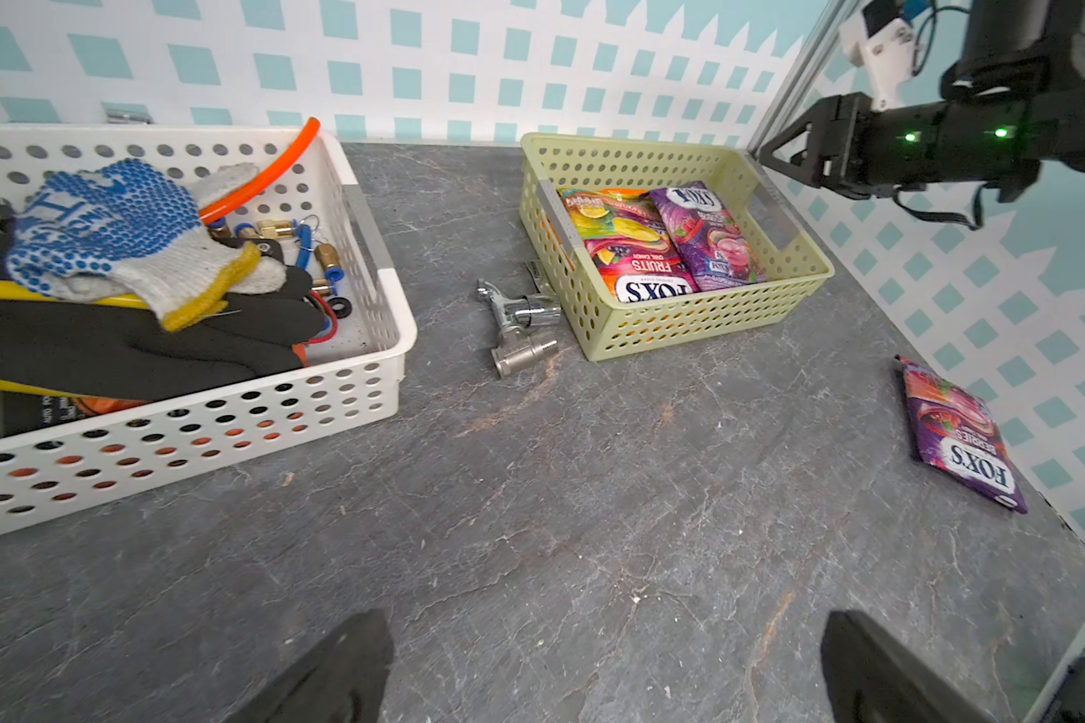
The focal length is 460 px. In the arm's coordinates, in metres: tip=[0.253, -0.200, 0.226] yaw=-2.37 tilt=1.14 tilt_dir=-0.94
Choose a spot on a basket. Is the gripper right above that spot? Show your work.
Basket: at (616, 329)
Where the gripper would land: (484, 713)
Gap right in the picture: about 0.067 m
Gap up in the picture: about 0.249 m
Picture right, in the arm's axes = (cos(yaw), sin(yaw)) = (cos(-2.37), sin(-2.37)) = (-0.717, -0.697)
Picture up, in the arm's axes = (-sin(yaw), cos(yaw)) = (0.697, -0.717)
Move = gap right * picture right + gap up * picture up = 0.067 * (-0.717, -0.697) + 0.249 * (0.697, -0.717) = (0.126, -0.225) m
Goal = tip + move = (0.253, -0.200) + (0.126, -0.225) = (0.379, -0.425) m
Length of the move = sqrt(0.126^2 + (-0.225)^2) = 0.258 m
Lined up (within 0.02 m)? 0.258 >= 0.02, so no
